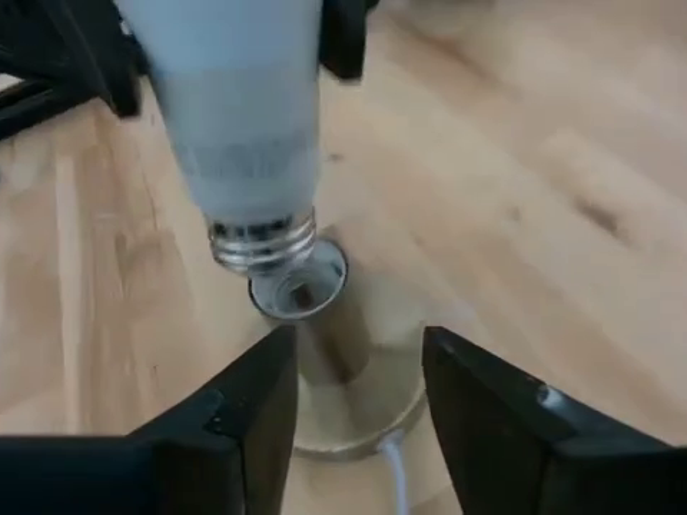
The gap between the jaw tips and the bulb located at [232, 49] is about 6.8 centimetres.
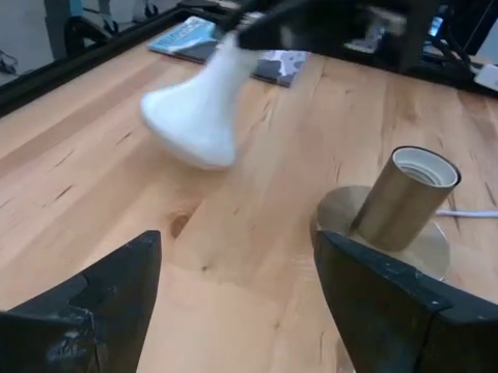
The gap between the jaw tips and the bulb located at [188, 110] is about 17.5 centimetres.
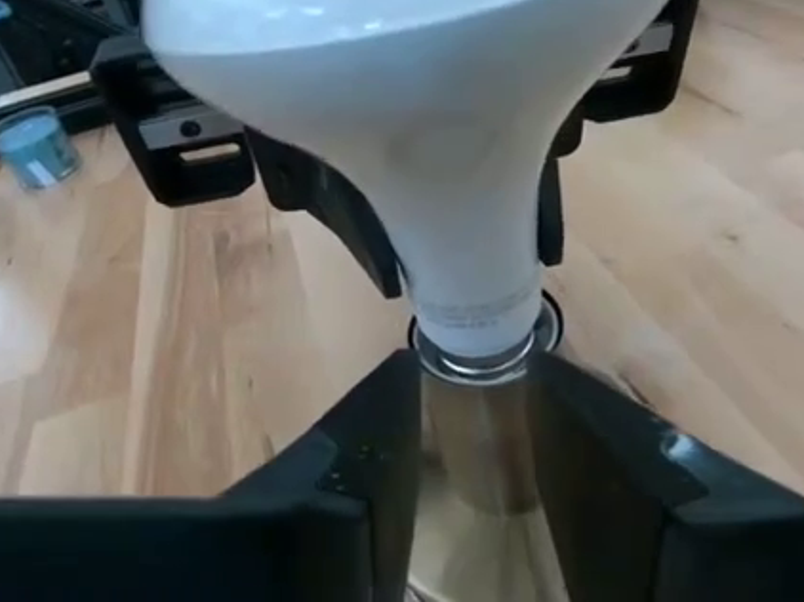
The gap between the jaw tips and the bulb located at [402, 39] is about 5.9 centimetres.
